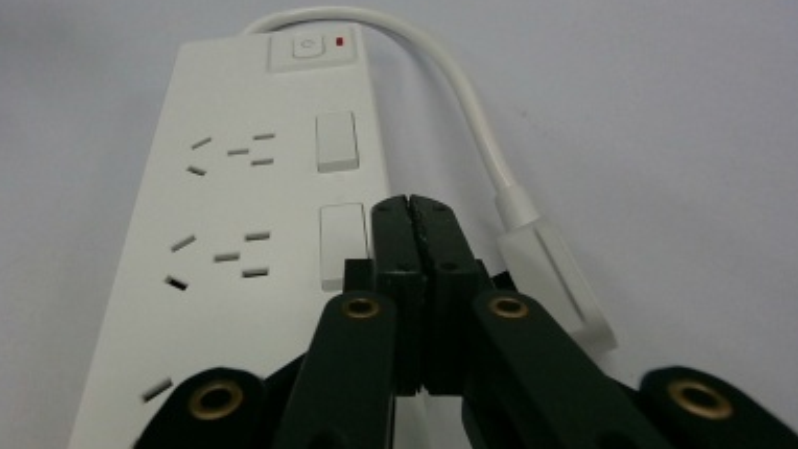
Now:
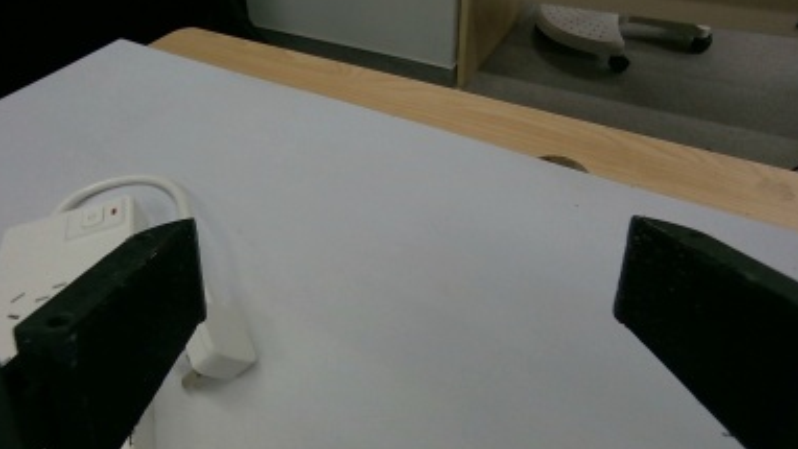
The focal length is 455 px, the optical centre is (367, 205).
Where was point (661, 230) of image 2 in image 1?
on the gripper
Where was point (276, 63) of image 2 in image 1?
out of view
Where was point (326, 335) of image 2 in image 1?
[738, 326]
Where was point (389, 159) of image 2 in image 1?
[770, 42]
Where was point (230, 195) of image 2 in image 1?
[497, 56]
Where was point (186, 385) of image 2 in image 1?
hidden
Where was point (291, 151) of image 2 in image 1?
[584, 9]
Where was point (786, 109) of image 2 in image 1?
out of view
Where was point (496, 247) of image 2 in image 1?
out of view
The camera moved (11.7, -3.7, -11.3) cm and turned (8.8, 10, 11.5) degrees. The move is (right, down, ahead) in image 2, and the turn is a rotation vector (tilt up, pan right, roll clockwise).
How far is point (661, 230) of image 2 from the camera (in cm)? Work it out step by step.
Match in image 1: it moves with the camera, so can't triangulate
Depth by eye ≈ 8.3 cm
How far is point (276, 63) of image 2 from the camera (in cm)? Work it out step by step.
Match in image 1: out of view, so can't triangulate
Depth by eye ≈ 53.7 cm
